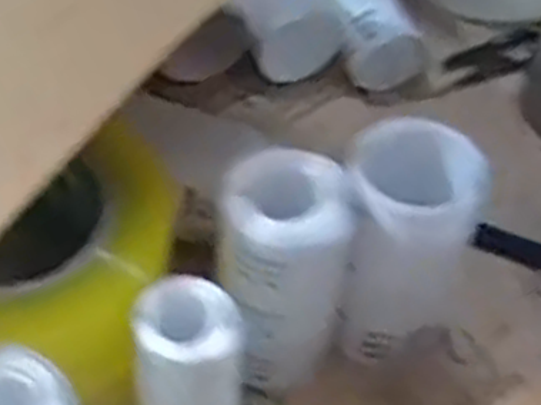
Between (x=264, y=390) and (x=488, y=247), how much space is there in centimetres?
13.4

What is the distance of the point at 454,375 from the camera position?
17.44 inches

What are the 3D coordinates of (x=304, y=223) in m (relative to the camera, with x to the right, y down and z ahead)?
(0.012, 0.008, 0.370)

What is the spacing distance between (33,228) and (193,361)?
0.086m

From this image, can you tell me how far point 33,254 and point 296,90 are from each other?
22.4 centimetres

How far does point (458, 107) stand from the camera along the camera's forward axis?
536 millimetres

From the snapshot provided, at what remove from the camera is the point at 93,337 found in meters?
0.385

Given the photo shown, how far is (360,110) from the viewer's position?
53.7 cm

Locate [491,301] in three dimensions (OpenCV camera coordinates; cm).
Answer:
(9.7, 4.5, 47.5)

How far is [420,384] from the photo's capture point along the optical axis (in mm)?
435

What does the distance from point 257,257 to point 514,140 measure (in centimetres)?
21.5

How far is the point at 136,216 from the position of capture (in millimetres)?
392

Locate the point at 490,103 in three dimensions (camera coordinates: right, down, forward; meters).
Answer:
(0.110, -0.050, 0.542)

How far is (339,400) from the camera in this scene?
429mm

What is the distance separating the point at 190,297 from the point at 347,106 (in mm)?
226

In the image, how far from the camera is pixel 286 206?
1.223 feet

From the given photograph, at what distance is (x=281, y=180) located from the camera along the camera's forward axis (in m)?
0.380
